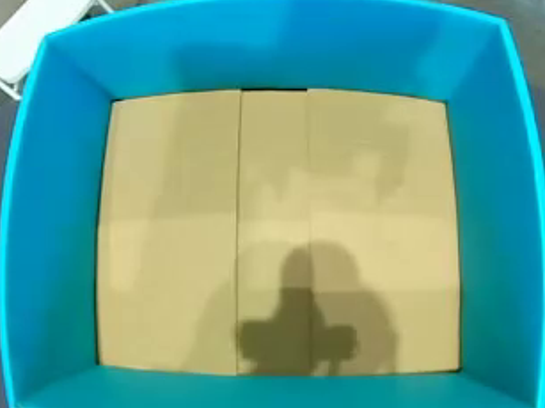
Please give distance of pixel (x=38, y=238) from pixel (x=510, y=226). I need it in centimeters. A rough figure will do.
The distance separating pixel (x=38, y=238) and pixel (x=510, y=226) is roughly 36 cm.
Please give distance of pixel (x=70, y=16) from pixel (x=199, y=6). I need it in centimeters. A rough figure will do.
The distance separating pixel (x=70, y=16) and pixel (x=199, y=6) is roughly 90 cm.
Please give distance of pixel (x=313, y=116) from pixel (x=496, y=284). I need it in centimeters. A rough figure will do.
The distance separating pixel (x=313, y=116) and pixel (x=496, y=284) is roughly 23 cm.
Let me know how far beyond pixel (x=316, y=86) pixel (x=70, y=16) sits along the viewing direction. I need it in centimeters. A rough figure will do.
The camera's distance to pixel (x=70, y=16) is greater than its distance to pixel (x=316, y=86) by 50 cm.
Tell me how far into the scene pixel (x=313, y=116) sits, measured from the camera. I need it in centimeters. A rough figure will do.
Pixel (x=313, y=116) sits 36 cm from the camera.
